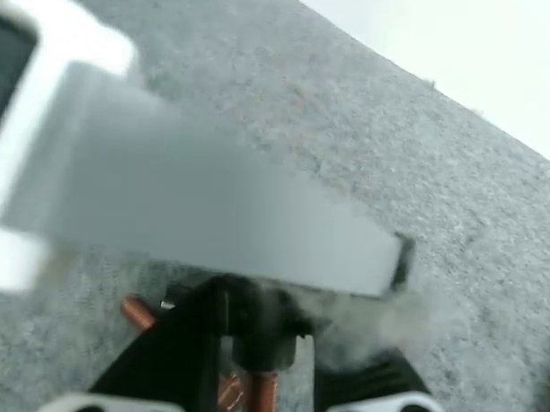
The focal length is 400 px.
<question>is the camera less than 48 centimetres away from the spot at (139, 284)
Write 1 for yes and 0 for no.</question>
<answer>1</answer>
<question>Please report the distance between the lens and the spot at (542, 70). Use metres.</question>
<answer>0.369 metres.</answer>
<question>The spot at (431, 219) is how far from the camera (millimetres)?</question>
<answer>291 millimetres.</answer>
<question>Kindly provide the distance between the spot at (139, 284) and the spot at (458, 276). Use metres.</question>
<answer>0.194 metres.</answer>
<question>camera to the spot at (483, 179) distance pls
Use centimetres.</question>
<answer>34.1 centimetres.</answer>
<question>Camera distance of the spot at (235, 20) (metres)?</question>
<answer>0.441 metres.</answer>
